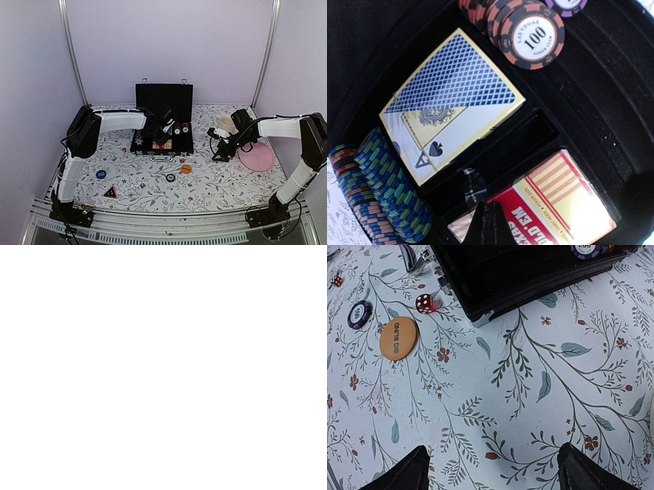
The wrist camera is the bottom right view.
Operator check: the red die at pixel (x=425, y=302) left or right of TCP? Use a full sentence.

The red die at pixel (x=425, y=302) lies to the gripper's left.

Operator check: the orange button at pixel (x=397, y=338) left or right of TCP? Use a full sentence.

The orange button at pixel (x=397, y=338) lies to the gripper's left.

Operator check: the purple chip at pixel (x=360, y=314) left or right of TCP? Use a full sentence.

The purple chip at pixel (x=360, y=314) lies to the gripper's left.

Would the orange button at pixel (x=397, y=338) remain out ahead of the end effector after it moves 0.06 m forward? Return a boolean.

true

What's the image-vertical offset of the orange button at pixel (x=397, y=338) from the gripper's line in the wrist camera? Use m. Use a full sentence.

In the end effector's frame, the orange button at pixel (x=397, y=338)'s up/down displacement from the approach line is 0.044 m up.

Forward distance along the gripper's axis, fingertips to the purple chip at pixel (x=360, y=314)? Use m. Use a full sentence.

The approach-axis offset between the TCP and the purple chip at pixel (x=360, y=314) is 0.122 m.

